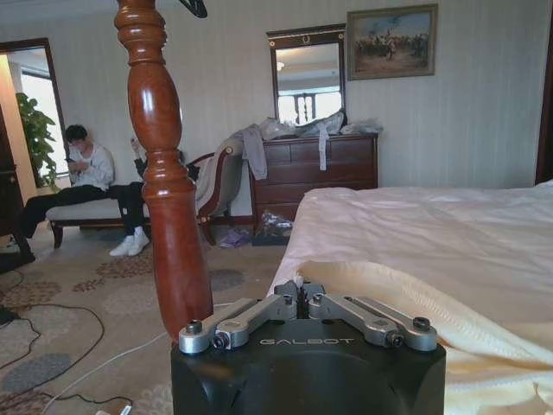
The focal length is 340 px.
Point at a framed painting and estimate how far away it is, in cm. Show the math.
Pixel: (390, 41)
Edge pixels: (349, 45), (436, 39)
Size in pixels = sqrt((436 - 349)^2 + (45 - 39)^2) = 87 px
Real size ≈ 80.6 cm
Distance from the camera = focal length * real size / size in pixels = 340 * 80.6 / 87 = 315.0 cm
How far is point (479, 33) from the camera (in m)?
3.125
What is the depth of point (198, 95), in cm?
354.9
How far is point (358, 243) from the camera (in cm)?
84.2
